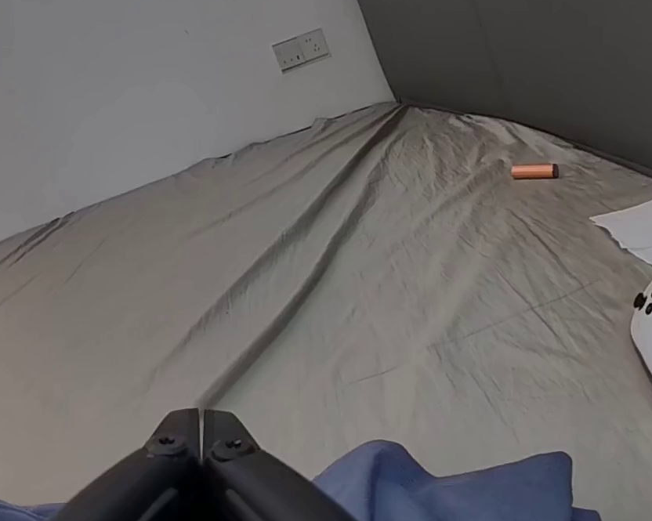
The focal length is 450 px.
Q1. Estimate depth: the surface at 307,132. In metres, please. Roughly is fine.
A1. 1.36 metres.

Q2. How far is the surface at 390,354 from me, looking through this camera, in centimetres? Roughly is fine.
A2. 41 centimetres.

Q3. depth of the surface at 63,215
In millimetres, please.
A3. 1412 millimetres.

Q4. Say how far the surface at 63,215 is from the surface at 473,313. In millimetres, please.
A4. 1486 millimetres.

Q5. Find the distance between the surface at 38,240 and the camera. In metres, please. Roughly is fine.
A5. 1.22 metres.

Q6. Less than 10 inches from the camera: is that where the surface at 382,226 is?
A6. No.

